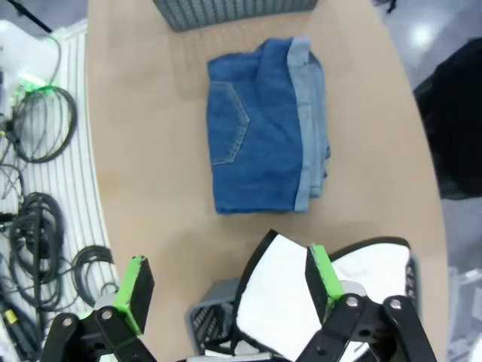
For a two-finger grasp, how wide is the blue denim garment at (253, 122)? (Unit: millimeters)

Probably around 138 mm.

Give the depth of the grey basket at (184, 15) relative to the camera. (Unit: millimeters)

About 397 mm.

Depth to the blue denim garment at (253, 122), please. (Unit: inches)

I'd estimate 15.8 in.

